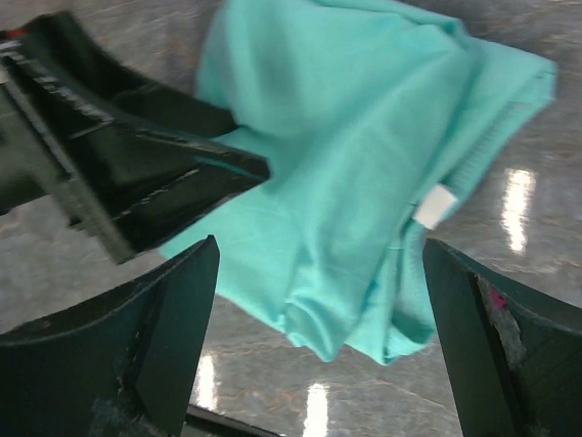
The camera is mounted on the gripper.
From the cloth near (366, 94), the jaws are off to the left as seen in the photo.
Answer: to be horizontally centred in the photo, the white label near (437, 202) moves left.
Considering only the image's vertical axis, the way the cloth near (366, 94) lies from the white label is up.
